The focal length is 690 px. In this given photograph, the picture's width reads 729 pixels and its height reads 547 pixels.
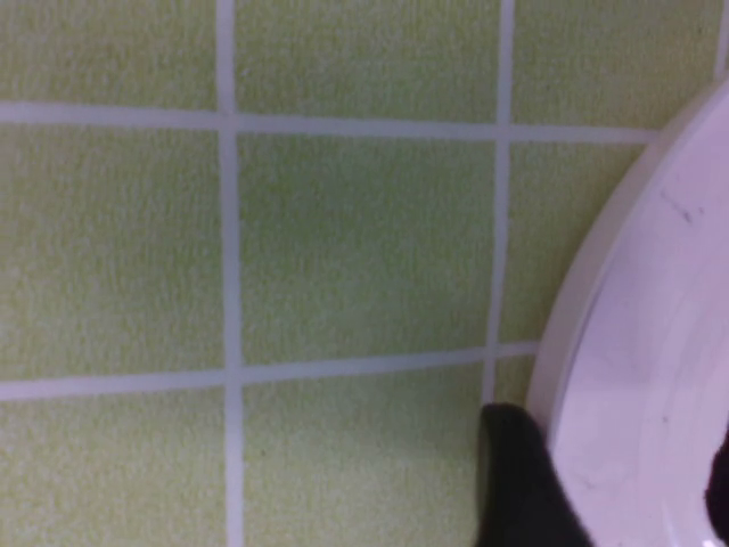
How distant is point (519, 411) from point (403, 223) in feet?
0.12

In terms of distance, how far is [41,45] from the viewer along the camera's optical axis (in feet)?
0.34

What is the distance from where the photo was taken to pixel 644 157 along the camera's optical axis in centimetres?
13.6

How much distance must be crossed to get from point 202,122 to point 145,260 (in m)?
0.02

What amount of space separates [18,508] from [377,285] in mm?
68

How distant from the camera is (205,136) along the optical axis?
11.1 centimetres

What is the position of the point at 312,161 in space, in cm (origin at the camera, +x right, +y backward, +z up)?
(-0.8, -11.7, 2.1)

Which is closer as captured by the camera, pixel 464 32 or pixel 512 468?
pixel 512 468

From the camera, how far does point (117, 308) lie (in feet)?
0.36

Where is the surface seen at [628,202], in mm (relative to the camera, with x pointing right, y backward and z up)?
(50, -130, 15)

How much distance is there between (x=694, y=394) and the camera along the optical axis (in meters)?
0.15

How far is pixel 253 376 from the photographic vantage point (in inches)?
4.65

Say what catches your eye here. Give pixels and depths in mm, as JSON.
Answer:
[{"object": "pink plate", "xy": [661, 342], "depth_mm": 140}]

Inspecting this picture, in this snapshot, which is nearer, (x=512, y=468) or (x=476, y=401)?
(x=512, y=468)

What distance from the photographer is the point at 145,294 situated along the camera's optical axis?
111 mm

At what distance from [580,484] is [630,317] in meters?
0.04

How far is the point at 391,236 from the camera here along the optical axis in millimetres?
123
